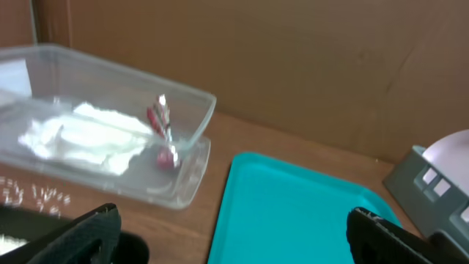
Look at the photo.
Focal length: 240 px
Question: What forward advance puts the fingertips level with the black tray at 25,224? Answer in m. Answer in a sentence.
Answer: Along where the gripper points, the separation between its tips and the black tray at 25,224 is 0.09 m.

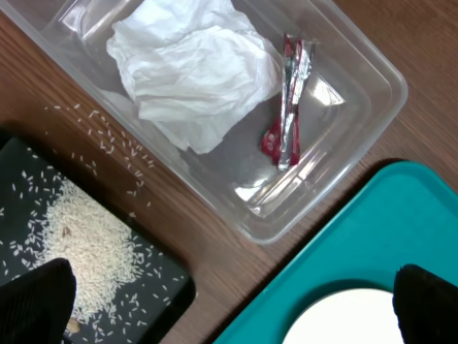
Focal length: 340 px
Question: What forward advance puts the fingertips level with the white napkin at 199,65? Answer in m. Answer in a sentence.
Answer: Along where the gripper points, the separation between its tips and the white napkin at 199,65 is 0.26 m.

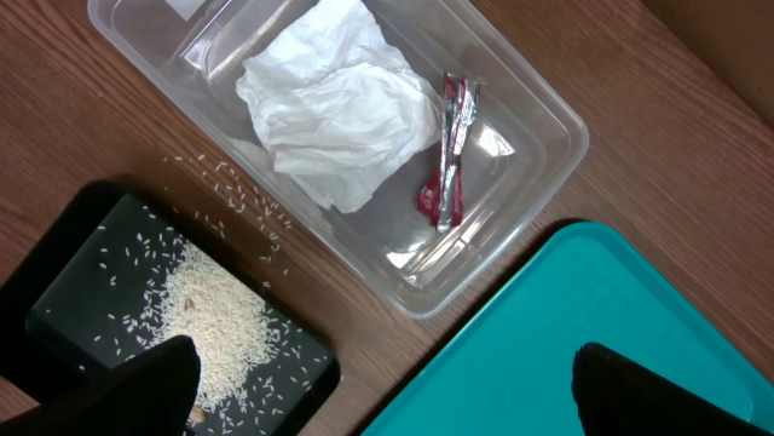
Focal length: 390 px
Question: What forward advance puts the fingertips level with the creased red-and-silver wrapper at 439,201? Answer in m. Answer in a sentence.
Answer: Along where the gripper points, the separation between its tips and the creased red-and-silver wrapper at 439,201 is 0.23 m.

